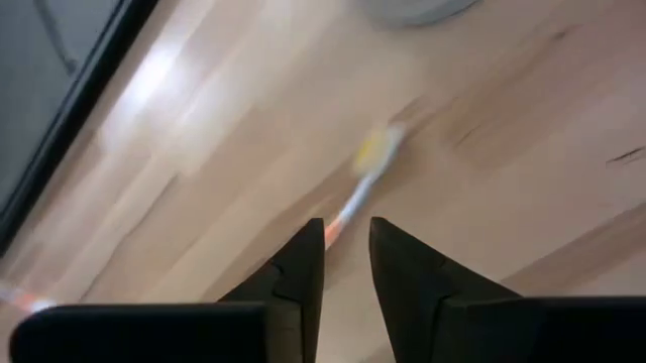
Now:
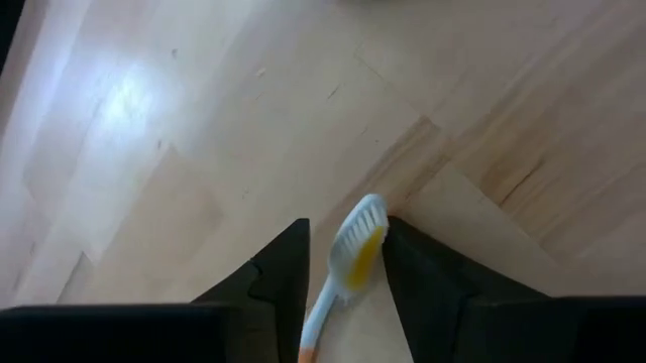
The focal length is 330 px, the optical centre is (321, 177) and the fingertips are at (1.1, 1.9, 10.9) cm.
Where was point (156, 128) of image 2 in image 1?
[243, 96]
